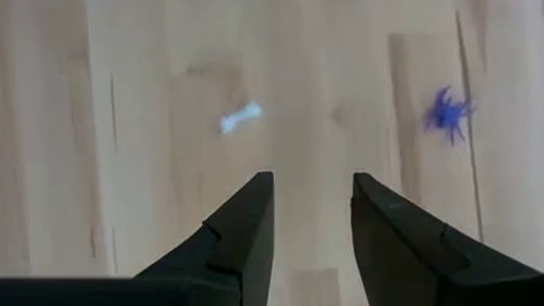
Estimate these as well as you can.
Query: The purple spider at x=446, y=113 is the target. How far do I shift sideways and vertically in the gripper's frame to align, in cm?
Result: It's 8.7 centimetres right and 2.0 centimetres down in the gripper's frame.
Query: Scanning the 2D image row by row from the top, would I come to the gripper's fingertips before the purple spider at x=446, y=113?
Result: No.
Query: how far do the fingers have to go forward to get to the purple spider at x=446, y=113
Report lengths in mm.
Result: 132 millimetres or so.
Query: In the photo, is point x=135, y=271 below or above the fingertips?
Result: Point x=135, y=271 appears below the fingertips in the photo.
